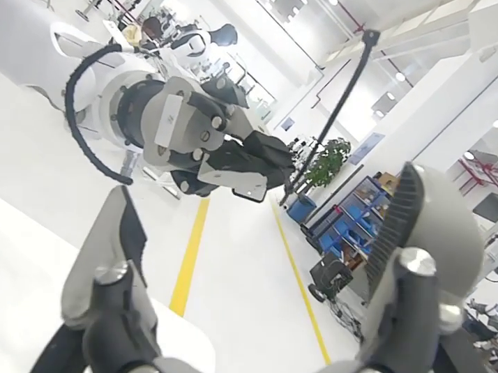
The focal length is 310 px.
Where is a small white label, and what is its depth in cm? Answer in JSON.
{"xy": [172, 102], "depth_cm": 22.6}
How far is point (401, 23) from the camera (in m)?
9.63
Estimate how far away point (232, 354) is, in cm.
181.1
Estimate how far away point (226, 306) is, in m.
2.14
